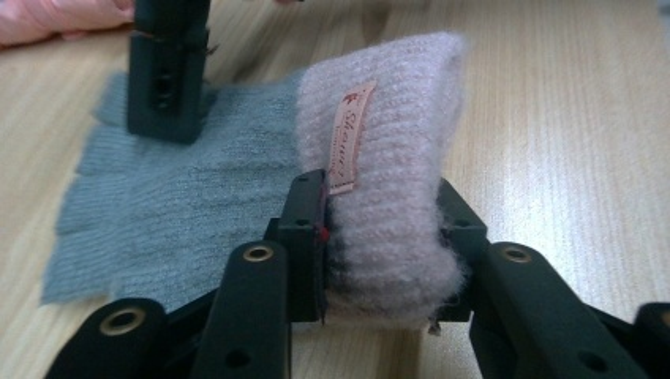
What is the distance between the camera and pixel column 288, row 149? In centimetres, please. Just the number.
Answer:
12.7
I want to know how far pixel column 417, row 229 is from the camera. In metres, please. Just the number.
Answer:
0.076
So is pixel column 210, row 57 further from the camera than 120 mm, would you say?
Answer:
yes
